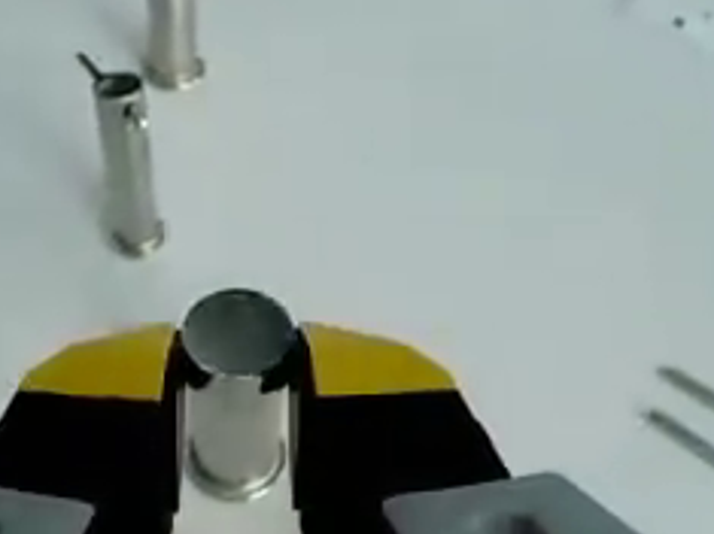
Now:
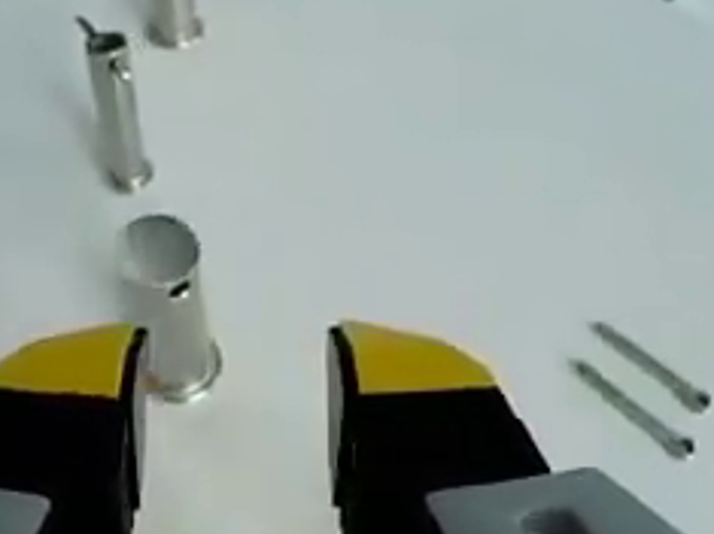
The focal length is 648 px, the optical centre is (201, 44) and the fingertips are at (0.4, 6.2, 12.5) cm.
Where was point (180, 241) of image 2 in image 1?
[268, 322]
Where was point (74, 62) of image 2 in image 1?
[79, 106]
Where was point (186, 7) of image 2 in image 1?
[187, 44]
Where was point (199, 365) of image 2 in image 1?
[264, 461]
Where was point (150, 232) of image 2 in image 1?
[224, 312]
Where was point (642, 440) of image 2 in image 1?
out of view
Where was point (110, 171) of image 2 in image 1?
[117, 232]
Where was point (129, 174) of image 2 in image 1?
[140, 236]
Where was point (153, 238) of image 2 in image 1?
[229, 320]
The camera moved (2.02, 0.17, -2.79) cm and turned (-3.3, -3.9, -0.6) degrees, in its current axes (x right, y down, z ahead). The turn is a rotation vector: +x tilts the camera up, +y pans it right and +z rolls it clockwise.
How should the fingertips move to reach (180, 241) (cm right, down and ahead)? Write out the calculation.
In image 1: (268, 322)
Lens distortion: noticeable, but triangulation still works here
With the camera's turn undone = (268, 322) rotated by (3.3, 3.9, 0.6) degrees = (308, 282)
Shift in x = 308 - 180 = 128 px
Pixels from centre = 308 - 201 = 107 px
Depth = (focal length * move right - pixels from centre * move ahead) / shift = (648 * 2.02 - 107 * (-2.79)) / 128 = (1308.96 - (-298.53)) / 128 = 1607.49 / 128 = 12.6 cm
Right of the camera ~ -0.4 cm
Down from the camera ~ 4.0 cm
From the fingertips = (right, down, depth) - fingertips = (-0.4, 4.0, 12.6) - (0.4, 6.2, 12.5) = (-0.8, -2.2, 0.1) cm
Between the fingers? no
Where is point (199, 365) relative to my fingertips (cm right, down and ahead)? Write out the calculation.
In image 1: (264, 461)
Lens distortion: noticeable, but triangulation still works here
With the camera's turn undone = (264, 461) rotated by (3.3, 3.9, 0.6) degrees = (302, 414)
Shift in x = 302 - 199 = 103 px
Pixels from centre = 302 - 201 = 101 px
Depth = (focal length * move right - pixels from centre * move ahead) / shift = (648 * 2.02 - 101 * (-2.79)) / 103 = (1308.96 - (-281.79)) / 103 = 1590.75 / 103 = 15.4 cm
Right of the camera ~ -0.1 cm
Down from the camera ~ 8.4 cm
From the fingertips = (right, down, depth) - fingertips = (-0.1, 8.4, 15.4) - (0.4, 6.2, 12.5) = (-0.5, 2.2, 2.9) cm
Between the fingers? no
